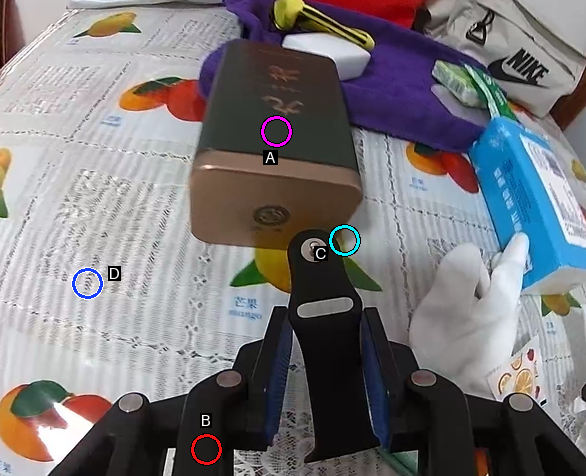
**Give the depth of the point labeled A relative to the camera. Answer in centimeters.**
14.7 cm

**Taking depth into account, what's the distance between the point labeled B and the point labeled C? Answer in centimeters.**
16.3 cm

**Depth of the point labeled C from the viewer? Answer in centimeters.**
20.3 cm

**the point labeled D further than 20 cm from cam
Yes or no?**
no

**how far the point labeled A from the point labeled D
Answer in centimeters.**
12.6 cm

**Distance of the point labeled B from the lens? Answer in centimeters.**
5.4 cm

